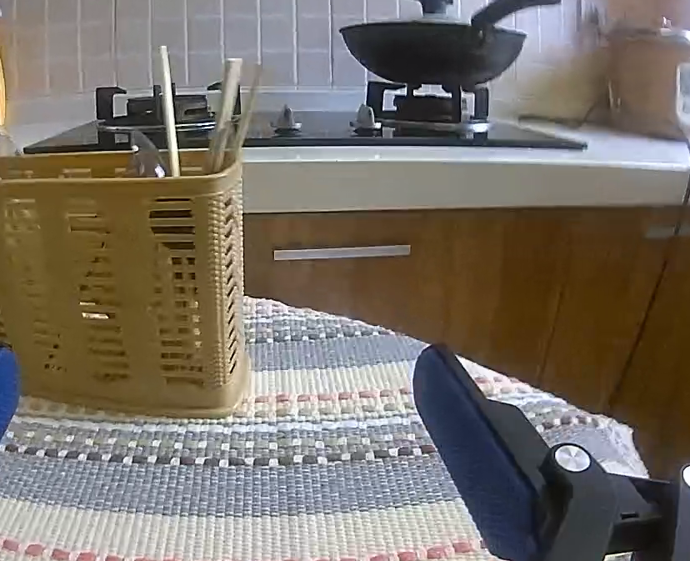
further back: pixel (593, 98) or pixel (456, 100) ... Pixel (593, 98)
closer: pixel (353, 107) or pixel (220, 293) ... Pixel (220, 293)
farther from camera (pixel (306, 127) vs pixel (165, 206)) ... Pixel (306, 127)
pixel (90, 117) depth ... 932 millimetres
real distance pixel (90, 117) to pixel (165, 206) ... 874 millimetres
